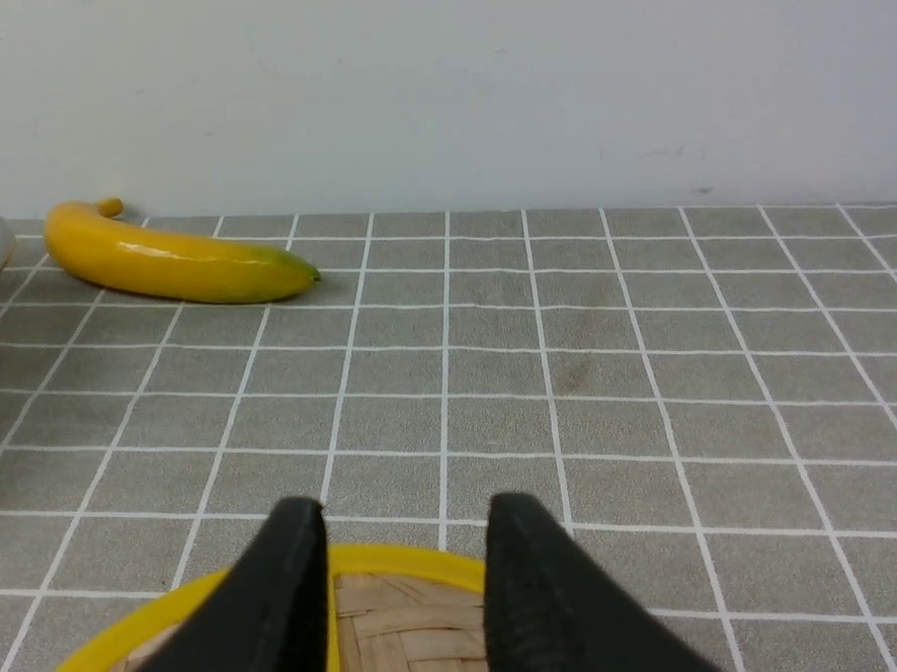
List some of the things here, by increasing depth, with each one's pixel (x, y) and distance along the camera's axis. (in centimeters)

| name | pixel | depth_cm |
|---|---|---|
| yellow round trivet | [396, 607] | 29.9 |
| yellow banana | [83, 238] | 50.4 |

